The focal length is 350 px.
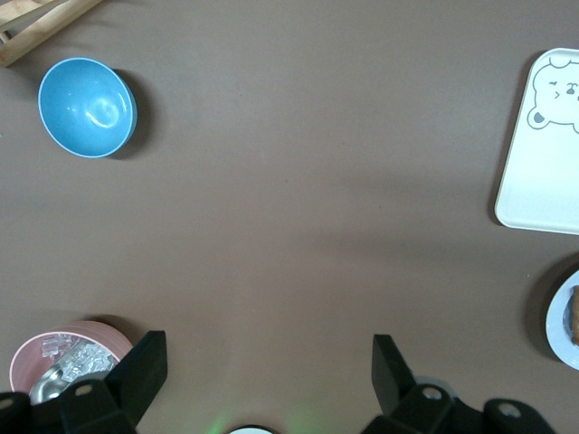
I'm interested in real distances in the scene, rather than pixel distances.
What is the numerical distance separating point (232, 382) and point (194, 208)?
1.109 ft

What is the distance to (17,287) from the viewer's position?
61.9 cm

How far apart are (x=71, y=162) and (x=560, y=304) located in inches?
32.60

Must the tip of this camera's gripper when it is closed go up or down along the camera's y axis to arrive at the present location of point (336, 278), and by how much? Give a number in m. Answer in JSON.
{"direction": "down", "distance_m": 0.035}

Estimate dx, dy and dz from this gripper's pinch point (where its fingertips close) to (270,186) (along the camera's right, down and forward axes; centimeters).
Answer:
(-2.4, -11.8, 40.1)

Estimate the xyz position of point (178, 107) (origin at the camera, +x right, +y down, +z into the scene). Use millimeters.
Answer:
(-175, -176, 539)

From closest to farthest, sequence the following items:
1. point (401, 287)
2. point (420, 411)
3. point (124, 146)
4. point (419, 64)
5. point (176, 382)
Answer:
1. point (420, 411)
2. point (419, 64)
3. point (124, 146)
4. point (401, 287)
5. point (176, 382)

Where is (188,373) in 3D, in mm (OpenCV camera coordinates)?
(-194, 287, 654)

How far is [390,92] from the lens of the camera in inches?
20.70

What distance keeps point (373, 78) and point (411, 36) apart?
0.255ft

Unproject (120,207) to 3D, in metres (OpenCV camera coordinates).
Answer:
(-0.285, -0.023, 0.580)

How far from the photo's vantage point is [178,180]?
1.858 feet

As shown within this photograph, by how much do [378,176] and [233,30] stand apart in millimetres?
309

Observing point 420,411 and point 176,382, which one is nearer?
point 420,411

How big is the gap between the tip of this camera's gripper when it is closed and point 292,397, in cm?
56.5

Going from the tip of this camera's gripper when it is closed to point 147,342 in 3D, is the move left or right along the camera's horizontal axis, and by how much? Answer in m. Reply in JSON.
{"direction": "left", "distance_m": 0.047}

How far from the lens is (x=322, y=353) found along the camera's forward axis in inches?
25.01

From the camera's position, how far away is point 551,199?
0.556 m

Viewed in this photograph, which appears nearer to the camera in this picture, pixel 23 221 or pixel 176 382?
pixel 23 221

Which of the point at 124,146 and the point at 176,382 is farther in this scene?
the point at 176,382

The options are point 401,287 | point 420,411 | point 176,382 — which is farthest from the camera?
point 176,382

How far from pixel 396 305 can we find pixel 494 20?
0.462 metres

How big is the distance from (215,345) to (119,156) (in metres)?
0.367

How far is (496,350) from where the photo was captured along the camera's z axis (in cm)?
62.6

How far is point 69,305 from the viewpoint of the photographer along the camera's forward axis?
62.6 centimetres

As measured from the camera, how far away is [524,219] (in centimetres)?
56.4

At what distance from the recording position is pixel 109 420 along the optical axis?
0.085 meters
